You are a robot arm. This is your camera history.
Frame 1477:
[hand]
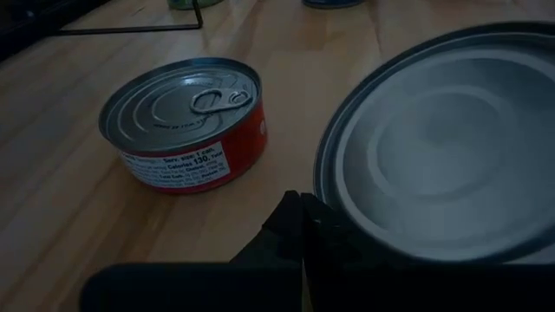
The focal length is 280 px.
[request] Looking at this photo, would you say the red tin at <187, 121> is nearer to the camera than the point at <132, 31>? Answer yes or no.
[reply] Yes.
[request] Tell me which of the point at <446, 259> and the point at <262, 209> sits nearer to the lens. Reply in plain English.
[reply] Weighing the point at <446, 259> against the point at <262, 209> for camera distance, the nearer is the point at <446, 259>.
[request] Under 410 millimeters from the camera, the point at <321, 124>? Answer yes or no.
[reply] Yes.
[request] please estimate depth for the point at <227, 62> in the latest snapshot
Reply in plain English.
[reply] The point at <227, 62> in the latest snapshot appears at a camera distance of 170 millimeters.
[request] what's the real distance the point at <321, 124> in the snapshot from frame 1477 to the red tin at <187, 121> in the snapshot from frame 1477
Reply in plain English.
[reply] Straight-line distance, the point at <321, 124> in the snapshot from frame 1477 to the red tin at <187, 121> in the snapshot from frame 1477: 79 millimeters.
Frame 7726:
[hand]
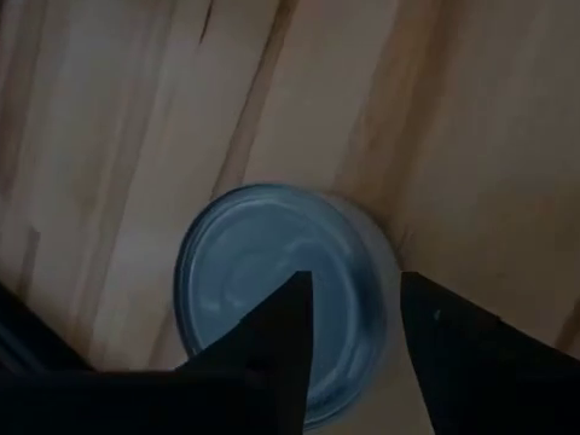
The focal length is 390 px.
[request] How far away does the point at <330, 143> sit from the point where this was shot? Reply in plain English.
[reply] Along the camera's viewing axis, the point at <330, 143> is 158 millimeters out.
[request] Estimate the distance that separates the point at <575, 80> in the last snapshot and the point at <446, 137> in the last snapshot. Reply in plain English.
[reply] The distance from the point at <575, 80> in the last snapshot to the point at <446, 137> in the last snapshot is 42 millimeters.
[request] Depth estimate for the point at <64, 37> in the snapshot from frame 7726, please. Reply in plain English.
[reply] The picture puts the point at <64, 37> in the snapshot from frame 7726 at a depth of 246 millimeters.
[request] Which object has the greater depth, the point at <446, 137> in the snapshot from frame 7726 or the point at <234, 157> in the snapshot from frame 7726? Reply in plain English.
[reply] Of the point at <446, 137> in the snapshot from frame 7726 and the point at <234, 157> in the snapshot from frame 7726, the more remote from the camera is the point at <234, 157> in the snapshot from frame 7726.
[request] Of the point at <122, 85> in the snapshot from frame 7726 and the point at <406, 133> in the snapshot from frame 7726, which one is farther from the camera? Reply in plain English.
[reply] Comparing the point at <122, 85> in the snapshot from frame 7726 and the point at <406, 133> in the snapshot from frame 7726, the more distant object is the point at <122, 85> in the snapshot from frame 7726.
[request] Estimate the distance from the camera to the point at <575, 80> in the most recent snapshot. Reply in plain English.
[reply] Along the camera's viewing axis, the point at <575, 80> in the most recent snapshot is 114 millimeters out.
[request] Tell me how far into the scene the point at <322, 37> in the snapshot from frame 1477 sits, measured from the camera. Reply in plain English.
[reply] From the lens, the point at <322, 37> in the snapshot from frame 1477 is about 265 millimeters away.
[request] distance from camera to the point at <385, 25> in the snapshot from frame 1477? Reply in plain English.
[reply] The distance between the lens and the point at <385, 25> in the snapshot from frame 1477 is 274 millimeters.
